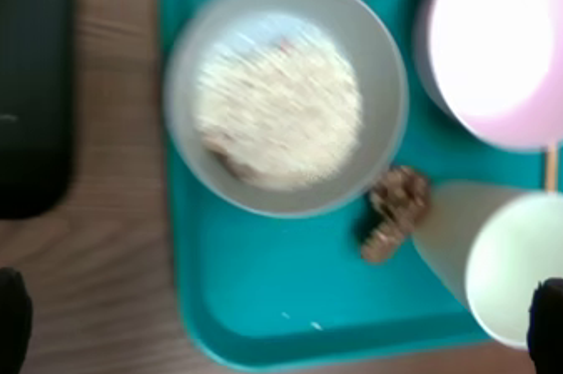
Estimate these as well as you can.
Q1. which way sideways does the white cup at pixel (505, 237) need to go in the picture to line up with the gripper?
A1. left

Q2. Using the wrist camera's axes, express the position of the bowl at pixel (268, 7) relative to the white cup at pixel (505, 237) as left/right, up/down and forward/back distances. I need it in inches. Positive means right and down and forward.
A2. -4.5, -4.6, 1.3

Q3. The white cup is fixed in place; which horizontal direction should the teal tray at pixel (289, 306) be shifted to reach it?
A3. right

